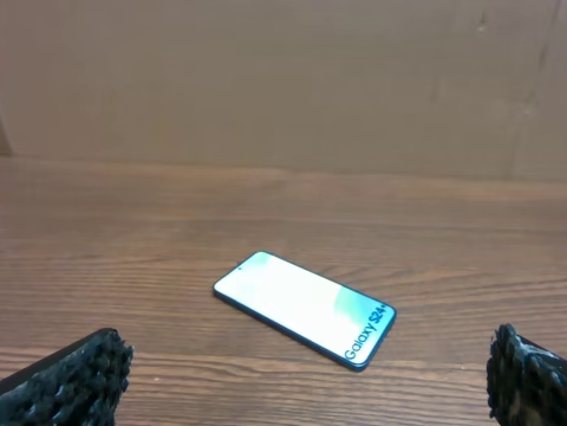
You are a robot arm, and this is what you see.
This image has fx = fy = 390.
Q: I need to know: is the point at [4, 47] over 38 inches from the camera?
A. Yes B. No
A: B.
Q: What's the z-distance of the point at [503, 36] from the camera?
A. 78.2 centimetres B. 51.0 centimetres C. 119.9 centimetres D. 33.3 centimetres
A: B.
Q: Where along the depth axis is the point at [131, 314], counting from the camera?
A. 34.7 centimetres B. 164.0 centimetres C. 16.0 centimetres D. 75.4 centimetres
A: A.
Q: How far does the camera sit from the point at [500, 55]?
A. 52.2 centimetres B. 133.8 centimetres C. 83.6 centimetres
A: A.
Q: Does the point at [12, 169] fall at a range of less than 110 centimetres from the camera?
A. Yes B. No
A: A.
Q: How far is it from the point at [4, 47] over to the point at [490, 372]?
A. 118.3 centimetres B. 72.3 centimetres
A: B.
